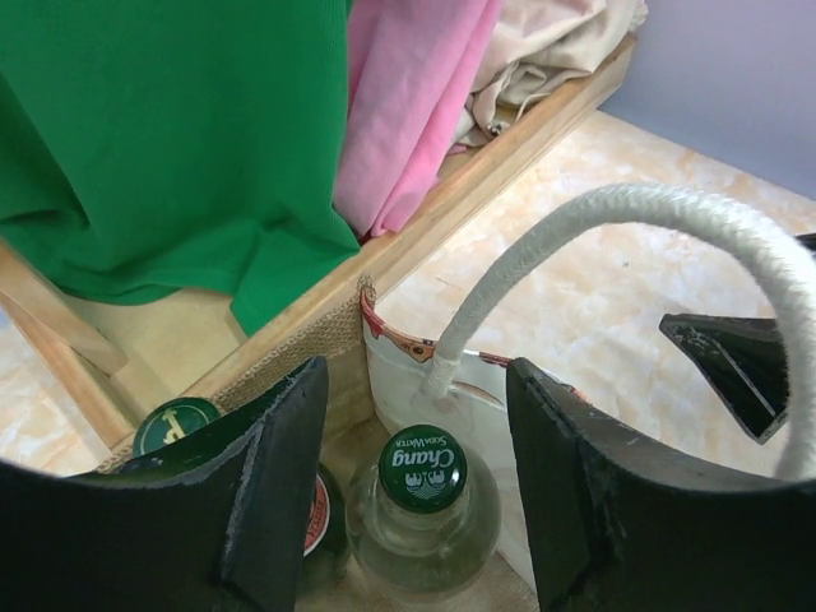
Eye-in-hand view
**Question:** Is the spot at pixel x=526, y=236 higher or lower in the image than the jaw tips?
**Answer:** In the image, the spot at pixel x=526, y=236 appears higher than the jaw tips.

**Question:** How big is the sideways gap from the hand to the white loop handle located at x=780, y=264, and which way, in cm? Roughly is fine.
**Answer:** In the left-right direction, the white loop handle located at x=780, y=264 is displaced from the claw by 6 cm right.

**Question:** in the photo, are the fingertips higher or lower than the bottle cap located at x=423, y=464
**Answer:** The fingertips are higher in the photo.

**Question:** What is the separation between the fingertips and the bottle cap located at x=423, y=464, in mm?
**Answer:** The distance from the fingertips to the bottle cap located at x=423, y=464 is 28 mm.

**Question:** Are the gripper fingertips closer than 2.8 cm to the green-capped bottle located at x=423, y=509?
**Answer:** no

